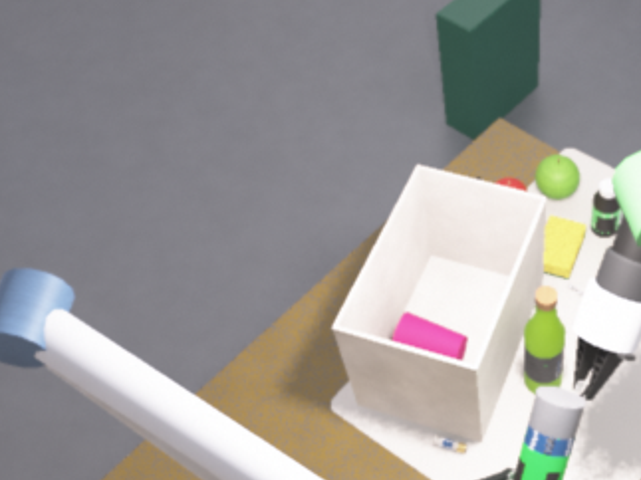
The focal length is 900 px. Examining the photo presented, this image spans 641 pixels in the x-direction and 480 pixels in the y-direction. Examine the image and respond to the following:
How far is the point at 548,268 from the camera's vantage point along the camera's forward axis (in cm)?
143.7

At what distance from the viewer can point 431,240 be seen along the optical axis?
1480 millimetres

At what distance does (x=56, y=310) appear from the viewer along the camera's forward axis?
0.88 m

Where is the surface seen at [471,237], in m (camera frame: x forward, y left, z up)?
(1.422, -0.236, 0.007)

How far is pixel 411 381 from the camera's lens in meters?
1.23

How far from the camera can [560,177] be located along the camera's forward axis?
1490 millimetres

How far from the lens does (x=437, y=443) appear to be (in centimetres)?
129.3

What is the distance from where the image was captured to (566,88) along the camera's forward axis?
2825mm

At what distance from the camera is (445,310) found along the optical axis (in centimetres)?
144.2

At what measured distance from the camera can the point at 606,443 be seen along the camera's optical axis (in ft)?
4.11
